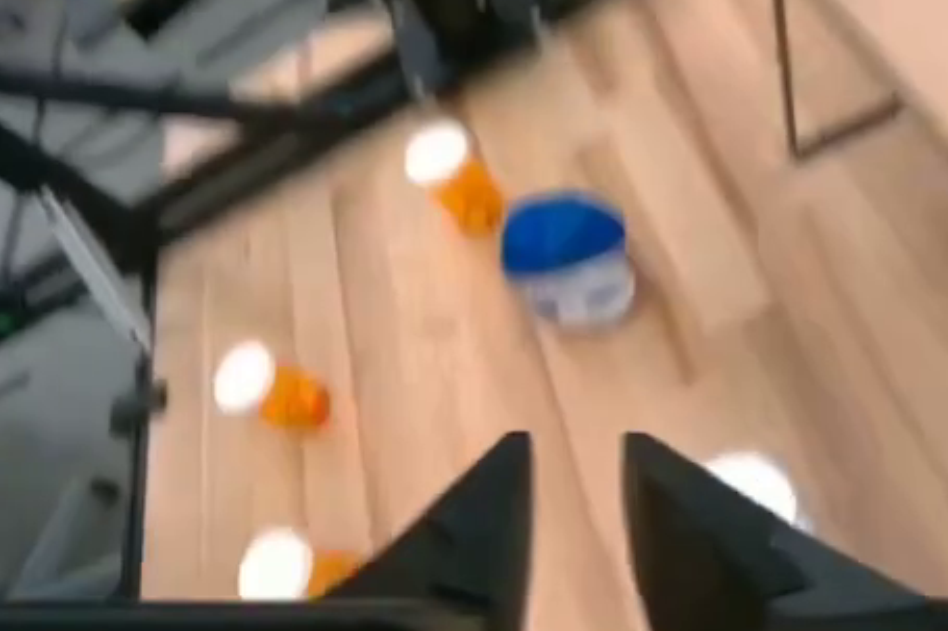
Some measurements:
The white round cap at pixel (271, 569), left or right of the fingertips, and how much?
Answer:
0.140 m left.
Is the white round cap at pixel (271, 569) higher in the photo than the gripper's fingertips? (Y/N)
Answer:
N.
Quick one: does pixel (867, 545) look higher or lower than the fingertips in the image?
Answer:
Lower.
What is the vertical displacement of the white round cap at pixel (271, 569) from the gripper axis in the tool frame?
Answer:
0.180 m down.
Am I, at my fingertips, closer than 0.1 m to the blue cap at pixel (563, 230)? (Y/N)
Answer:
N.
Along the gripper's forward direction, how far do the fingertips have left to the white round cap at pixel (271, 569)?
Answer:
~0.195 m.
